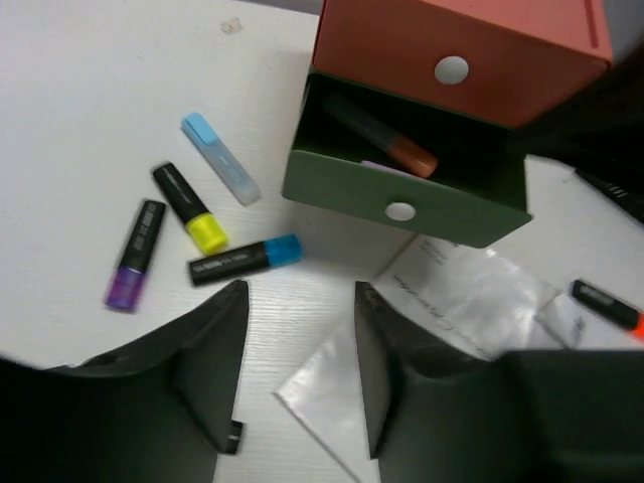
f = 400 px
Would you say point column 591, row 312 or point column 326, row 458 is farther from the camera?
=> I'd go with point column 591, row 312.
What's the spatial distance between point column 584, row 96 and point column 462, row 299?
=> It comes to 24.3cm.
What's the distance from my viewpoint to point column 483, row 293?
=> Around 40.3cm.
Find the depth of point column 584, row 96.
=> I'd estimate 19.3cm.
